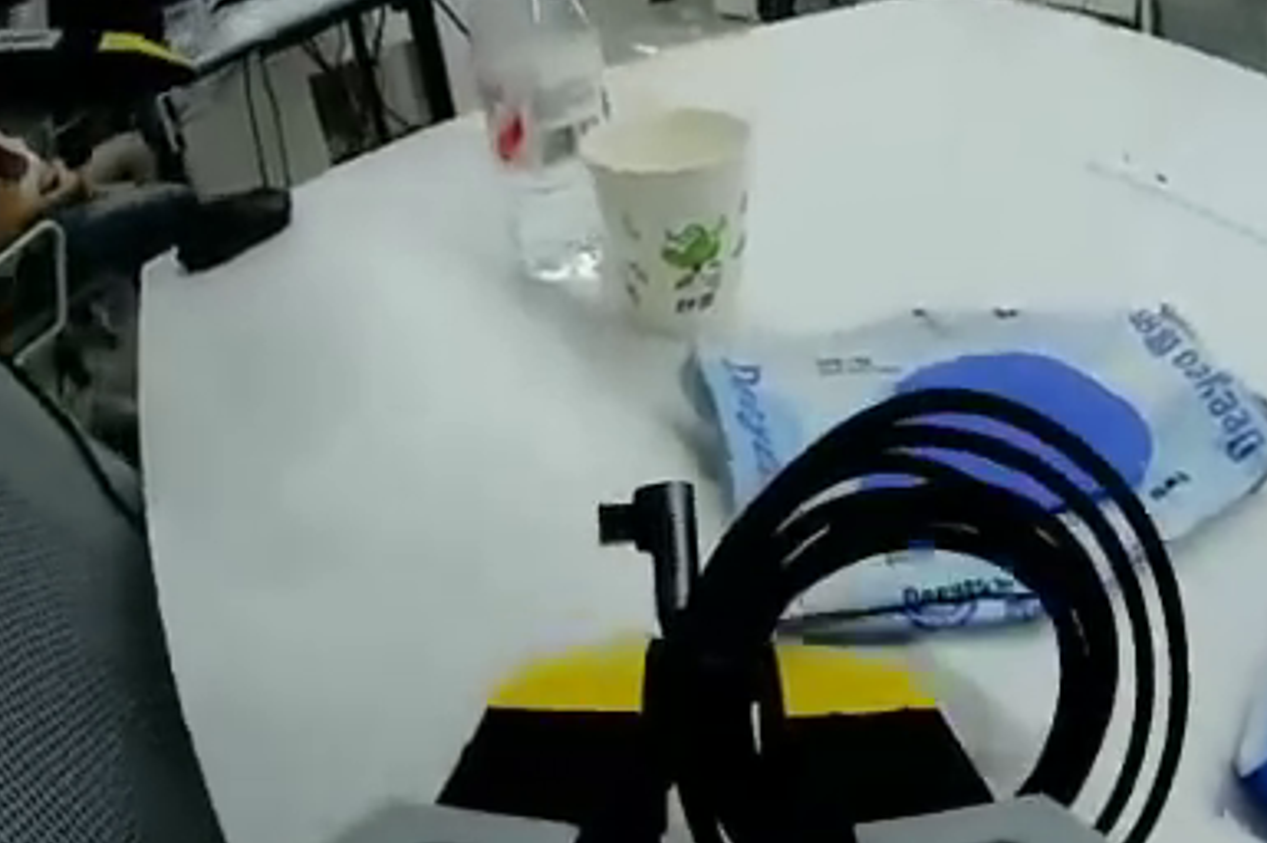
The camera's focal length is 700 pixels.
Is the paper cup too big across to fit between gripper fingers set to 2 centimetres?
yep
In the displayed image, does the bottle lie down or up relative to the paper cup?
up
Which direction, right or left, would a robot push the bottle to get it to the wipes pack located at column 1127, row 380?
right
